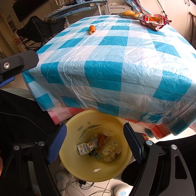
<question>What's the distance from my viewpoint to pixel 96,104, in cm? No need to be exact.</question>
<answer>Somewhere near 23 centimeters.</answer>
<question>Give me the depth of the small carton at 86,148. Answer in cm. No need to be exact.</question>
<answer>About 32 centimeters.</answer>
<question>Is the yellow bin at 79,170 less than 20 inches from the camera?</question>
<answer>Yes</answer>
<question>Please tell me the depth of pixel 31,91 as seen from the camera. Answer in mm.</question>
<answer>239 millimeters, roughly.</answer>
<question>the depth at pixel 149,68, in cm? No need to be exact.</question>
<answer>Depth: 10 centimeters.</answer>
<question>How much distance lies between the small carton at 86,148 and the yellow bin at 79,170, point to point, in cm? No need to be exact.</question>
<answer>Just about 10 centimeters.</answer>
